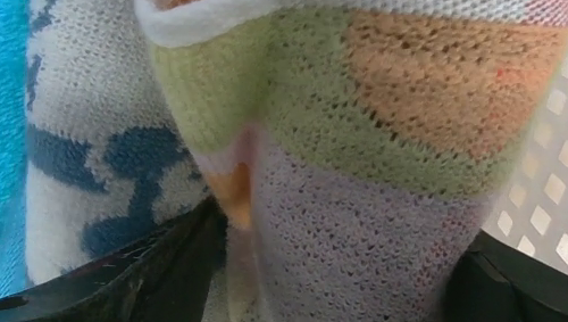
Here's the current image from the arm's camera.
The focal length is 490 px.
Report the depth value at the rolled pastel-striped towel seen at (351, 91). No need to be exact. 8 centimetres
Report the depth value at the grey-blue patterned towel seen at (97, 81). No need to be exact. 11 centimetres
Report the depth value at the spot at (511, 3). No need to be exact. 7 centimetres
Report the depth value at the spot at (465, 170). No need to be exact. 9 centimetres
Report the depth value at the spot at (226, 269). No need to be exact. 13 centimetres
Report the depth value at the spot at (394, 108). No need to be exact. 8 centimetres
